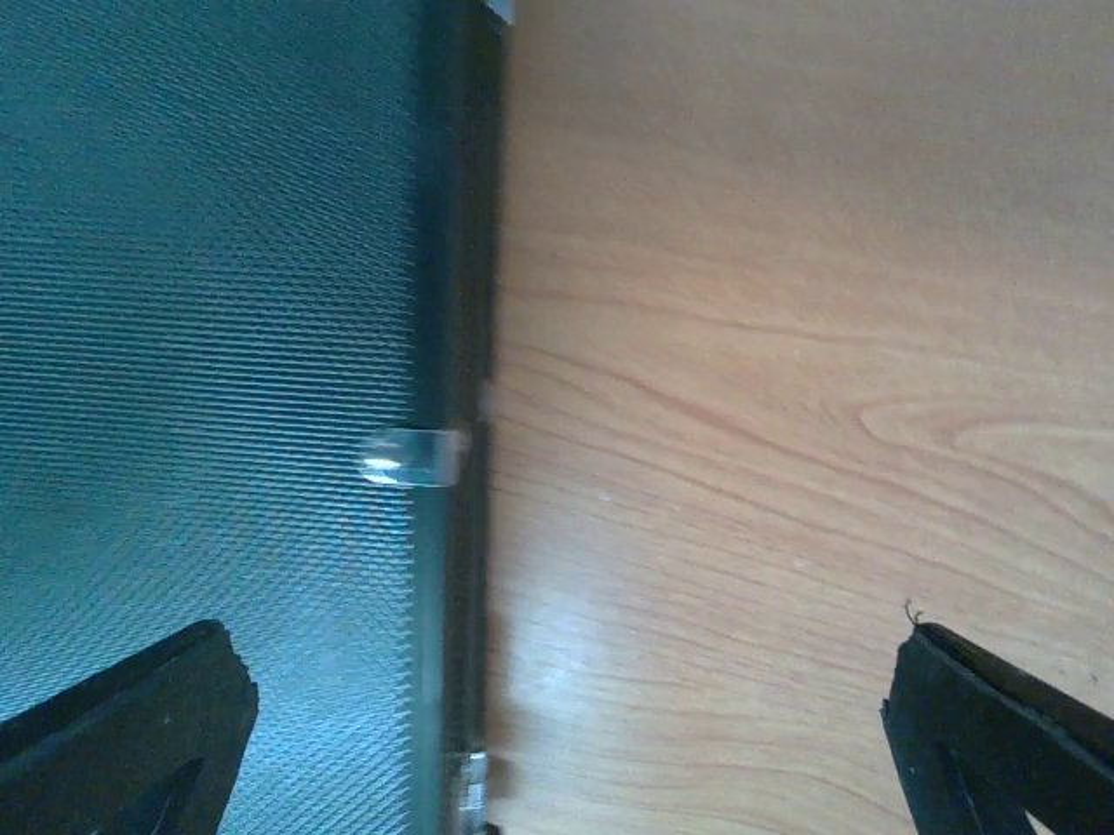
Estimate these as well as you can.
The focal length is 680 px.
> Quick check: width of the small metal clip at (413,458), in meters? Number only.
0.012
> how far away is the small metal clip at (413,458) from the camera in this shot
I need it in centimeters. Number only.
13.3
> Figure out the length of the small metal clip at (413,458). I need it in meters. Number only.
0.020
